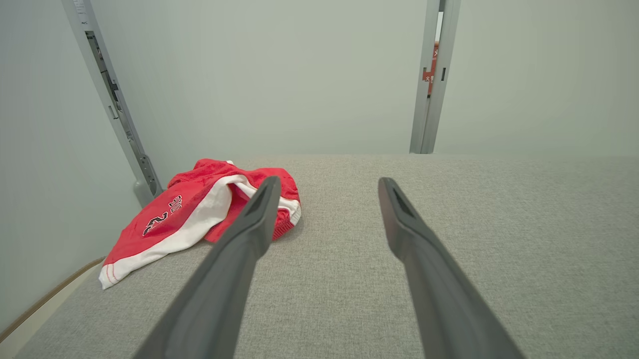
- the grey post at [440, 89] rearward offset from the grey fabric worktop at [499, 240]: 43.3 centimeters.
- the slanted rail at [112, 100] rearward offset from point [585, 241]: 36.0 centimeters.
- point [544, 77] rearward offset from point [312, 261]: 38.8 centimeters.
